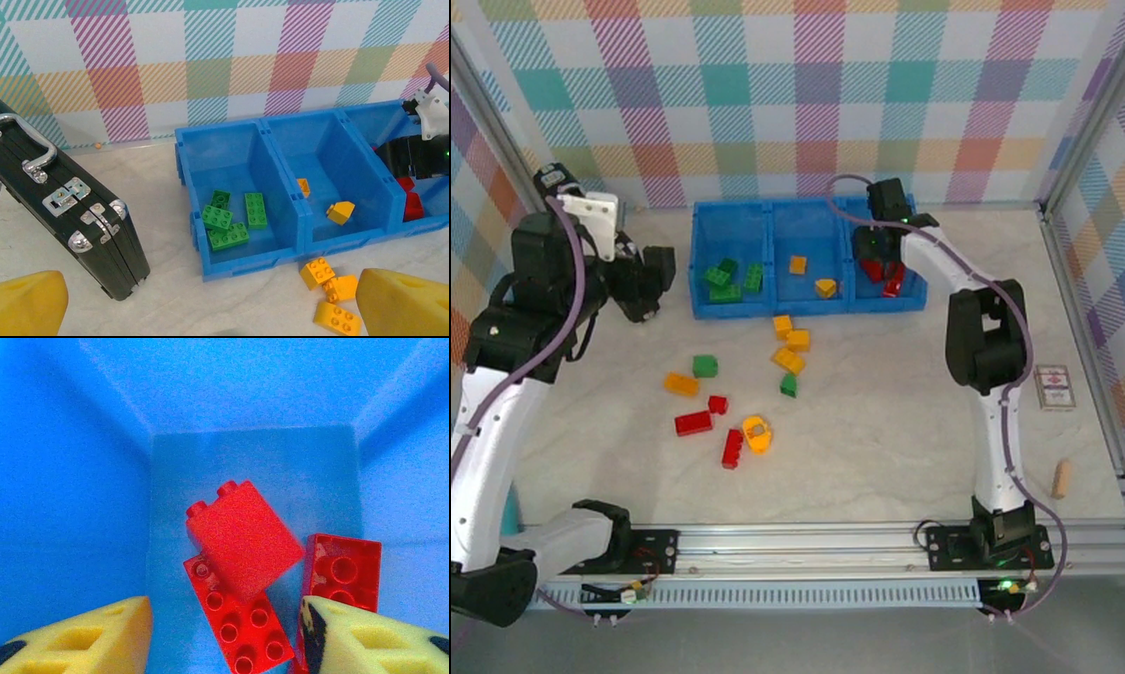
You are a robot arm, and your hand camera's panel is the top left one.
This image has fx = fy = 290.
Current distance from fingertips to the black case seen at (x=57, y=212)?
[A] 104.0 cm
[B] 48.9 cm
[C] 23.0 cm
[C]
